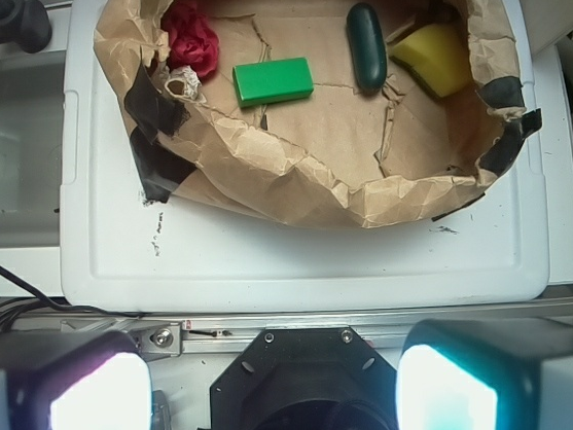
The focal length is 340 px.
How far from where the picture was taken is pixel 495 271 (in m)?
0.276

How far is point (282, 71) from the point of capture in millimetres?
272

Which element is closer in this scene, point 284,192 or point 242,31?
point 284,192

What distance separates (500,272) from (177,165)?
265 millimetres

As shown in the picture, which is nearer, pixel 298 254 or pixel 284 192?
pixel 284 192

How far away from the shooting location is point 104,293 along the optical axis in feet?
0.840

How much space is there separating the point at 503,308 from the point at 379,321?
105 millimetres

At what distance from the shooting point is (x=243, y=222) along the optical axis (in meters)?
0.269

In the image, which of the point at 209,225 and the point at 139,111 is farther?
the point at 209,225

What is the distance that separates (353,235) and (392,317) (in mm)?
73

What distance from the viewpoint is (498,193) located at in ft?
0.933

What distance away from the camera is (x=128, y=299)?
0.257m

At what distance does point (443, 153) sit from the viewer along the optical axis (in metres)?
0.285

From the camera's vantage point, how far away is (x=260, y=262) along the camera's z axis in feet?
0.873

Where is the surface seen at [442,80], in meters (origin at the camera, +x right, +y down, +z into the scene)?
(0.123, -0.106, 0.272)

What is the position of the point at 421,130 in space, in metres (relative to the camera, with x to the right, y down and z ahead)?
(0.112, -0.070, 0.288)

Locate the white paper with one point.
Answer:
(183, 82)

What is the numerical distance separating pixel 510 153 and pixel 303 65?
0.166m
